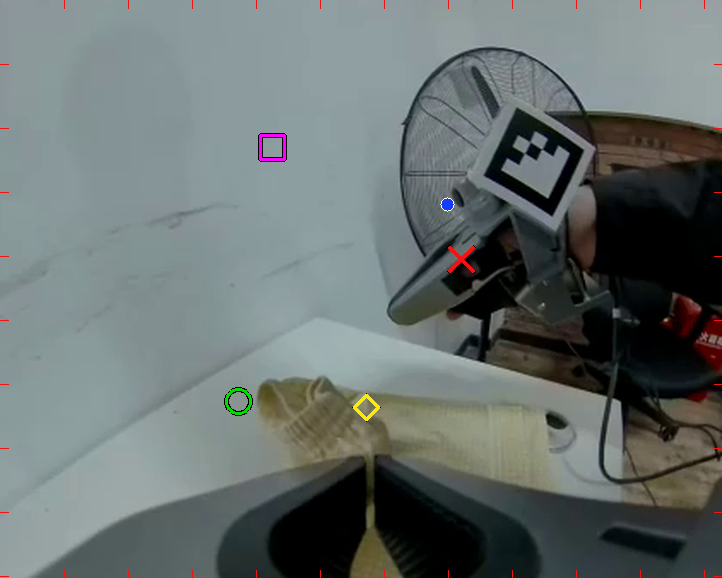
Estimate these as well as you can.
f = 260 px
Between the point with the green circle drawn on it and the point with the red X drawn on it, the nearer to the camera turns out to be the point with the red X drawn on it.
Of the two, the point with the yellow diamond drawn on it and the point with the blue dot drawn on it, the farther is the point with the blue dot drawn on it.
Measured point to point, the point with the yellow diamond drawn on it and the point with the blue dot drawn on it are 594 mm apart.
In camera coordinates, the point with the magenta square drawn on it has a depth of 513 mm.
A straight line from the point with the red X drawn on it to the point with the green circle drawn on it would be 379 mm long.
